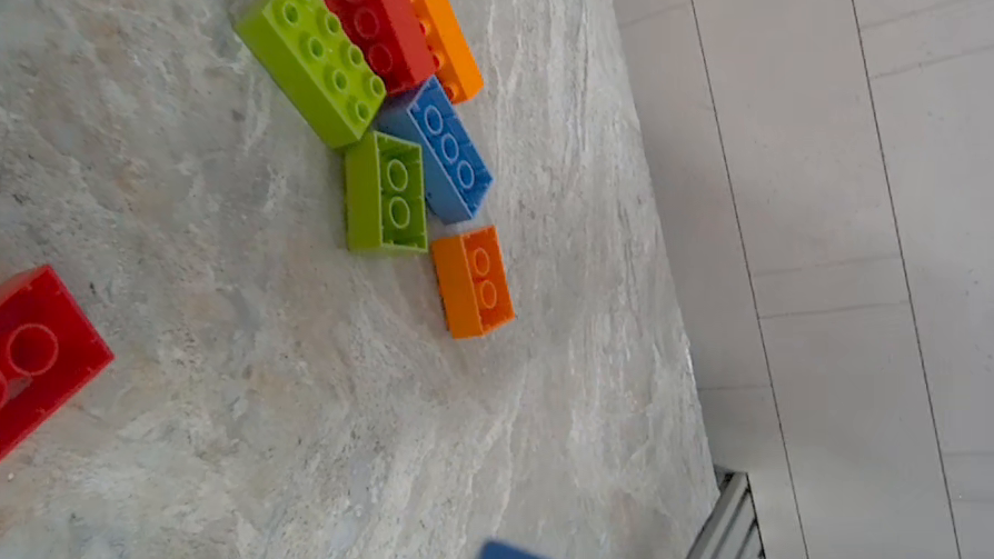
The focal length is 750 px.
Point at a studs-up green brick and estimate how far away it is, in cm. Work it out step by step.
Location: (289, 28)
Opposite edges: (283, 89), (348, 39)
Apparent span = √((348 − 283)² + (89 − 39)²) = 82 px
Physical span ≈ 3.4 cm
Distance from the camera = focal length × physical span / apparent span = 750 × 3.4 / 82 = 31.1 cm
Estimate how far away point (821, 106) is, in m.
0.609
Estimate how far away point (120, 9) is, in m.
0.257
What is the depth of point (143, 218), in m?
0.252
